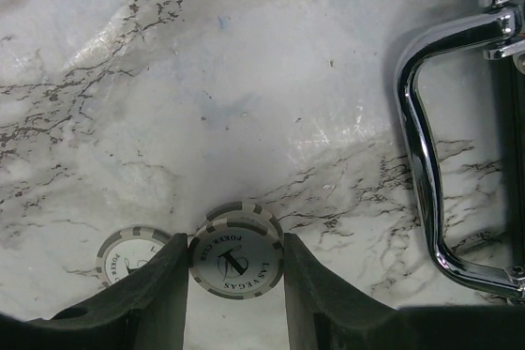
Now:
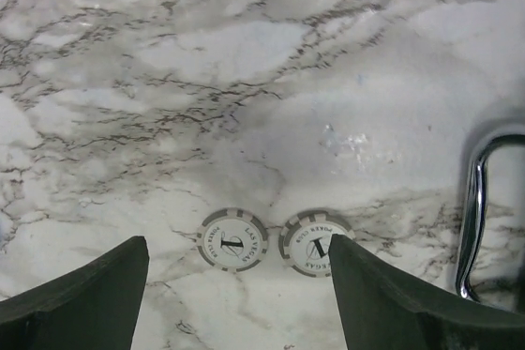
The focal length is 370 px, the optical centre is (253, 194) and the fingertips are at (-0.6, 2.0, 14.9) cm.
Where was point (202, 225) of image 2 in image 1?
[98, 257]
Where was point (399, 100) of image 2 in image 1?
[281, 38]
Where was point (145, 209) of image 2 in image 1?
[25, 254]
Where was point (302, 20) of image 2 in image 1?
out of view
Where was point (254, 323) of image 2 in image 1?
out of view
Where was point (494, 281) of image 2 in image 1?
[477, 235]
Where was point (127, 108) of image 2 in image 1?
out of view
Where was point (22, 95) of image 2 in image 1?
out of view
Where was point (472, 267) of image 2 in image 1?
[444, 226]
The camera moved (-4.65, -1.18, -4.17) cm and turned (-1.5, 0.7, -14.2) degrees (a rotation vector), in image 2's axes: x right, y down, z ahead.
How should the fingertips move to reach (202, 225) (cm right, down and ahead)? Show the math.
In image 1: (98, 257)
Lens distortion: small
With the camera's turn undone = (98, 257) rotated by (1.5, -0.7, 14.2) degrees = (84, 207)
Shift in x = 84 - 202 = -118 px
Pixels from centre = 84 - 253 = -169 px
Depth = (focal length × move right - pixels from centre × move ahead) / shift = (370 × (-4.65) - (-169) × (-4.17)) / (-118) = (-1720.5 - 704.73) / (-118) = -2425.23 / (-118) = 20.6 cm
Right of the camera = (x - centre x) × depth / focal length = (202 - 253) × 20.6 / 370 = -2.8 cm
Down from the camera = (y - centre y) × depth / focal length = (225 - 194) × 20.6 / 370 = 1.7 cm
From the fingertips = (right, down, depth) - fingertips = (-2.8, 1.7, 20.6) - (-0.6, 2.0, 14.9) = (-2.2, -0.3, 5.7) cm
Would the fingertips close on that exact spot? no
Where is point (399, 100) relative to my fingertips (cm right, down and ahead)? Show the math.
In image 1: (281, 38)
Lens distortion: small
With the camera's turn undone = (281, 38) rotated by (1.5, -0.7, 14.2) degrees = (316, 38)
Shift in x = 316 - 399 = -83 px
Pixels from centre = 316 - 253 = 63 px
Depth = (focal length × move right - pixels from centre × move ahead) / shift = (370 × (-4.65) - 63 × (-4.17)) / (-83) = (-1720.5 - (-262.71)) / (-83) = -1457.79 / (-83) = 17.6 cm
Right of the camera = (x - centre x) × depth / focal length = (399 - 253) × 17.6 / 370 = 6.9 cm
Down from the camera = (y - centre y) × depth / focal length = (100 - 194) × 17.6 / 370 = -4.5 cm
From the fingertips = (right, down, depth) - fingertips = (6.9, -4.5, 17.6) - (-0.6, 2.0, 14.9) = (7.5, -6.5, 2.7) cm
Would the fingertips close on that exact spot? no
